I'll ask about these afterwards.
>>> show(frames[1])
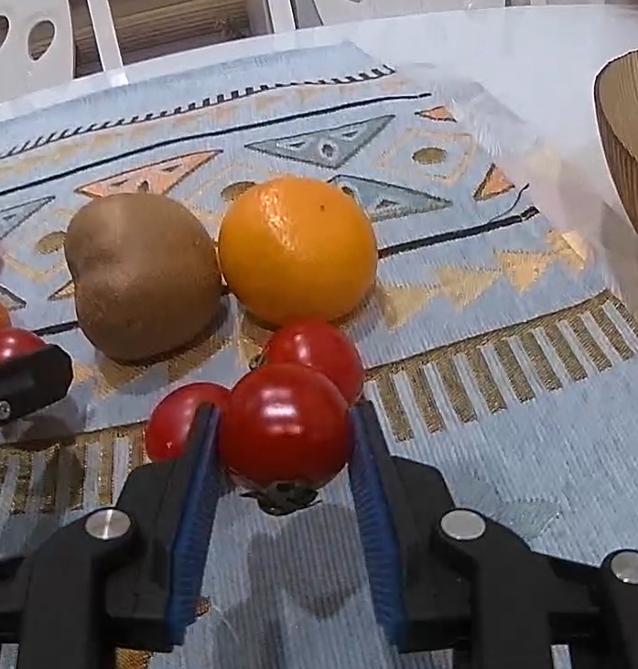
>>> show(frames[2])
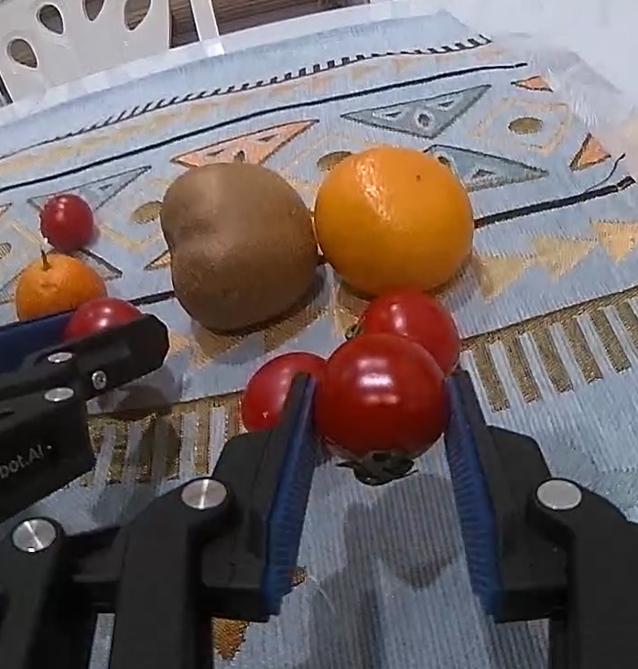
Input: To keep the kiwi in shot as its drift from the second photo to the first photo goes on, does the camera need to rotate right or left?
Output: left
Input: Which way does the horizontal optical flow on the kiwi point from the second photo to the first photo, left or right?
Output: left
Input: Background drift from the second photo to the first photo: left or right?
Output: left
